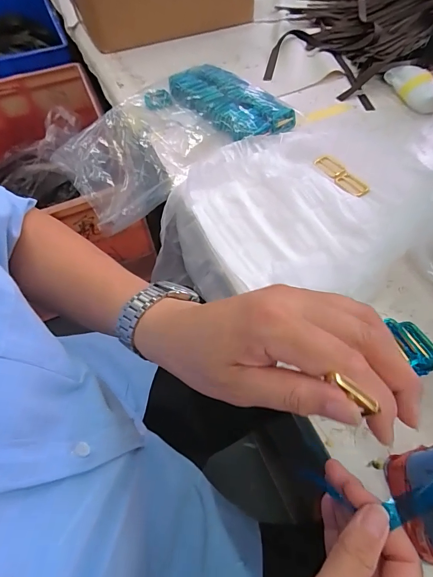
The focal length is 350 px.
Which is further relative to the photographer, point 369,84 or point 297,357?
point 369,84

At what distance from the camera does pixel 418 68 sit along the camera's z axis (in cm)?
58.9

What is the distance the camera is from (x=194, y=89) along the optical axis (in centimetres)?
59.6

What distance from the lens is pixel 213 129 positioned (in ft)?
1.845

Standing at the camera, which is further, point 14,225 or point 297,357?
point 14,225

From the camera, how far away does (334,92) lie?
2.077 ft

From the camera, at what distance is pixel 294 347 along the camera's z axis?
0.186m

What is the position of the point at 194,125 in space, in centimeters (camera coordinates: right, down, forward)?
(-3.6, -27.0, 57.6)

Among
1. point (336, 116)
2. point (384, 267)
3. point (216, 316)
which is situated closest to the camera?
point (216, 316)

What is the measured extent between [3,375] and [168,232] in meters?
0.357

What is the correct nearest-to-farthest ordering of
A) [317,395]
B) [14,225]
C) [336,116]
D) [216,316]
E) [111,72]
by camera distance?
[317,395] → [216,316] → [14,225] → [336,116] → [111,72]

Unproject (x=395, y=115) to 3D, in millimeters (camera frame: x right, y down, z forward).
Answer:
(302, -291, 573)

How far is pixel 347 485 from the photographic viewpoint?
239 millimetres

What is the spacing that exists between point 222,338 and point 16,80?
165.1 centimetres

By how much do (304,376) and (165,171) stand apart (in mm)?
423

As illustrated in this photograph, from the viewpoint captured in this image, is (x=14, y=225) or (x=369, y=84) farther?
(x=369, y=84)

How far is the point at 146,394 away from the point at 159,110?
474 mm

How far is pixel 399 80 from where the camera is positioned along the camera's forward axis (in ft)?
1.991

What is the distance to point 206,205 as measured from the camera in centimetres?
46.1

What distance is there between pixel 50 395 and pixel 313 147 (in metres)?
0.465

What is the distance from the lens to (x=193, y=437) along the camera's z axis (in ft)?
1.460

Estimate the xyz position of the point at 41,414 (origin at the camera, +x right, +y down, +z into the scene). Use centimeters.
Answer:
(-10.8, 7.8, 22.2)

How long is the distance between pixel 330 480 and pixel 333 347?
0.122m
